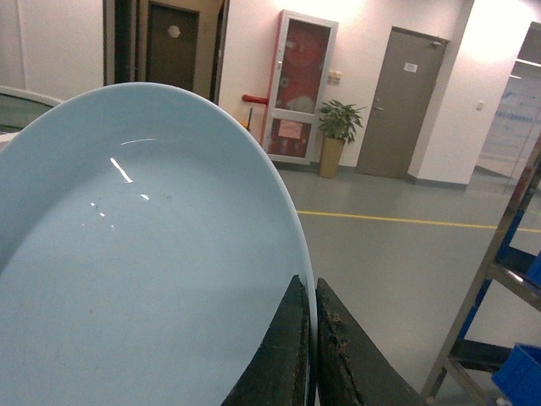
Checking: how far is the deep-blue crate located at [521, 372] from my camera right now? around 111.2 centimetres
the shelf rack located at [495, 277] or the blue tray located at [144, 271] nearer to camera the blue tray
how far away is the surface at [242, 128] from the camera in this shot around 10.7 centimetres
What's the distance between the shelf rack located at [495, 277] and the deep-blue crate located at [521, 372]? around 33.0 centimetres
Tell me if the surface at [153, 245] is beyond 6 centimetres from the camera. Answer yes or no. yes
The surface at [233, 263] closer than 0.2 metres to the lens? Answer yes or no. yes
